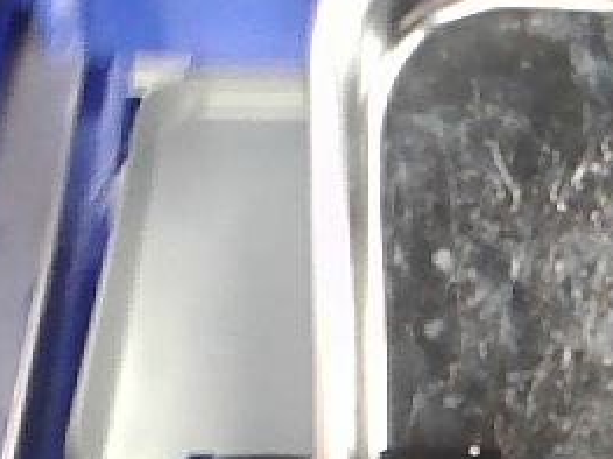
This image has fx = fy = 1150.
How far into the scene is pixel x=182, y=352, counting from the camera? 441 millimetres.
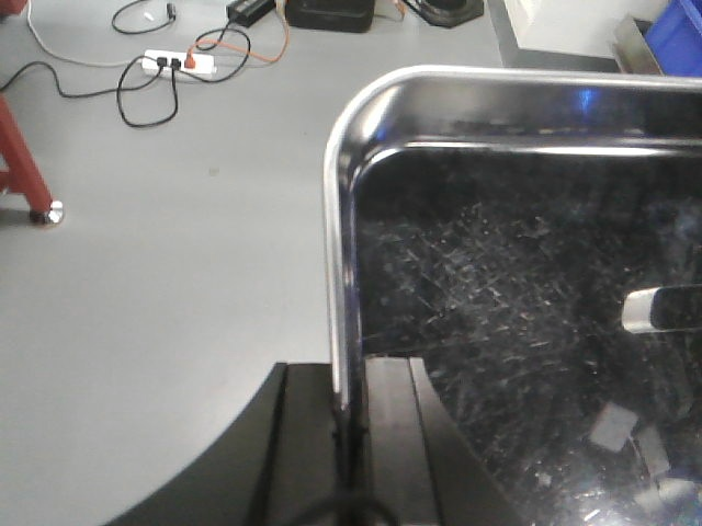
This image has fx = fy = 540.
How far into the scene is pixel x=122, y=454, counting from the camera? 1102 millimetres.
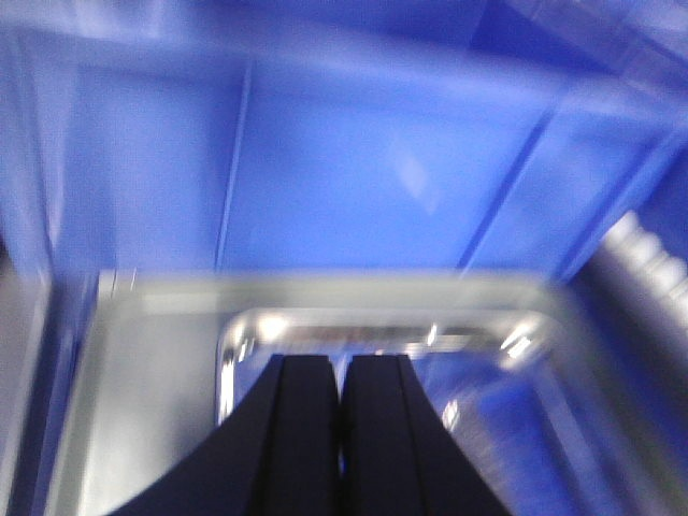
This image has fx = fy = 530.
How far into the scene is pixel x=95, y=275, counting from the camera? 318 millimetres.
